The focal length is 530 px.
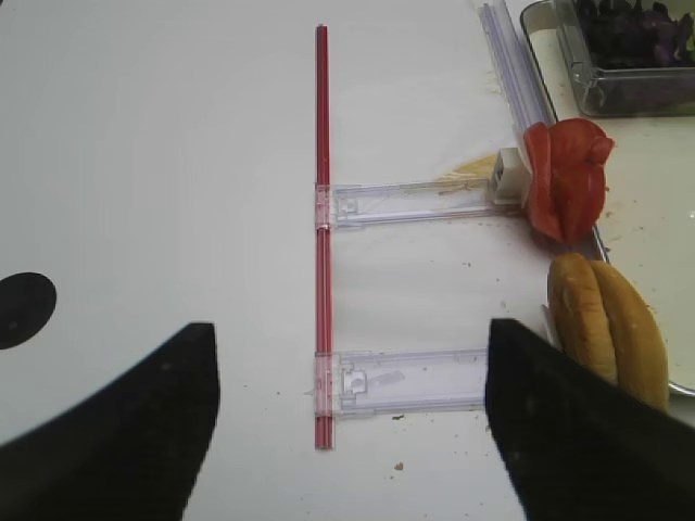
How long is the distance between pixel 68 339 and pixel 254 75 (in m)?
0.278

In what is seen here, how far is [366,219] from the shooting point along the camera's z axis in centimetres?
39.9

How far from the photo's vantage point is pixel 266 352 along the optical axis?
348mm

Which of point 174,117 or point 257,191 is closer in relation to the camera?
point 257,191

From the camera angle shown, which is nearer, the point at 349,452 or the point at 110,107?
the point at 349,452

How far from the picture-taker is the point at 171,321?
36.5 centimetres

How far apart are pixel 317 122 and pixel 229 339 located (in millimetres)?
205

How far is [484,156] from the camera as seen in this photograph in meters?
0.424

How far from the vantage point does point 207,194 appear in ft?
1.394

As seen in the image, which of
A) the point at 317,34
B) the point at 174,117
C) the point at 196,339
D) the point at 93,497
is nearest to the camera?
the point at 93,497

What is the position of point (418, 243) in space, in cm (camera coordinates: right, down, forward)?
(5.1, 0.6, 38.4)

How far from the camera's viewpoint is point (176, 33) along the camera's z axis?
54.4cm

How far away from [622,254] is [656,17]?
0.668ft

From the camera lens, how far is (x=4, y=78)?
20.56 inches

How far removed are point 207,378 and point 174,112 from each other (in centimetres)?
41.4

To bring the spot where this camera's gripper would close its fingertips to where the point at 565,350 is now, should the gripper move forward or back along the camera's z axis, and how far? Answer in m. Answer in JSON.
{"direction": "forward", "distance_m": 0.153}

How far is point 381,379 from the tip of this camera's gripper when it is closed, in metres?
0.220

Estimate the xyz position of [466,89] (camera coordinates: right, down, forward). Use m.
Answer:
(0.103, -0.128, 0.468)

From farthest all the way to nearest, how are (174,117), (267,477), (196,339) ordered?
(174,117) → (267,477) → (196,339)

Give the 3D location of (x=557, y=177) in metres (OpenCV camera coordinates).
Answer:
(0.140, -0.039, 0.359)

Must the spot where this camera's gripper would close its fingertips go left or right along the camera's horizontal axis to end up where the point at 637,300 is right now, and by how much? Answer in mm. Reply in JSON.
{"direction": "right", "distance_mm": 133}

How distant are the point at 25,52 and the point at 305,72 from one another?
0.293 meters

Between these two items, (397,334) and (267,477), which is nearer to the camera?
(267,477)

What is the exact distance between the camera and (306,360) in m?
0.342

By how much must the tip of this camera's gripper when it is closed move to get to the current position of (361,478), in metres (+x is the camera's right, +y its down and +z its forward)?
(0.006, 0.109, 0.182)

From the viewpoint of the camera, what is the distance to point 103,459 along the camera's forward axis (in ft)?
0.225

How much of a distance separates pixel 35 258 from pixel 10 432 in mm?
129
